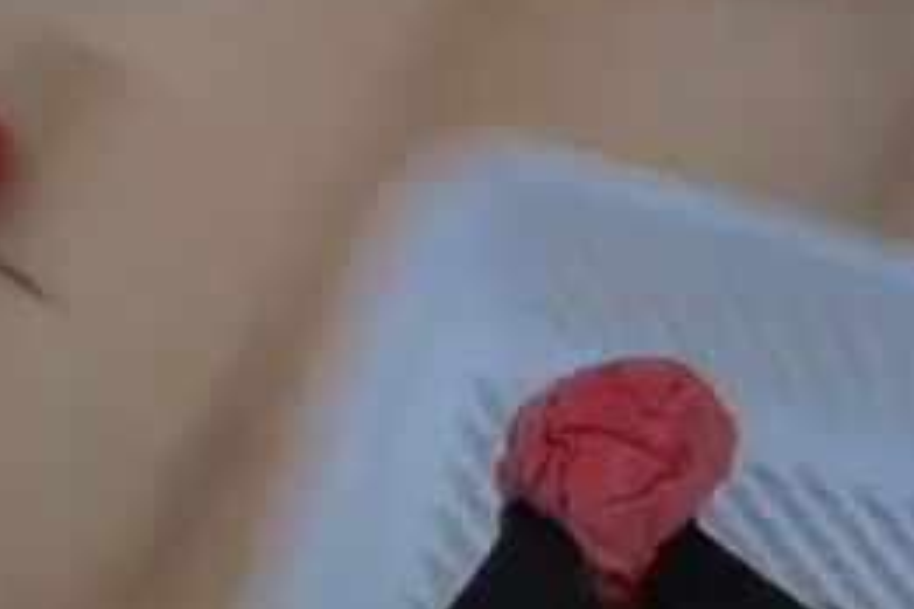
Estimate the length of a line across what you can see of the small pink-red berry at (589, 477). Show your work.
Actual span ≈ 1.8 cm
Endpoints: (508, 434), (680, 527)
Apparent span = √((680 - 508)² + (527 - 434)²) = 196 px
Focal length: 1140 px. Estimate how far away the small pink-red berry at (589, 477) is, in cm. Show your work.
Depth = focal length · actual span / apparent span = 1140 · 1.8 / 196 = 10.5 cm
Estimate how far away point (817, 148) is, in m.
0.301
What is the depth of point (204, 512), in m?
0.264
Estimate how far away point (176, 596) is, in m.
0.259
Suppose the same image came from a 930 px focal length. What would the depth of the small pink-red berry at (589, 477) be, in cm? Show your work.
Depth = focal length · actual span / apparent span = 930 · 1.8 / 196 = 8.5 cm
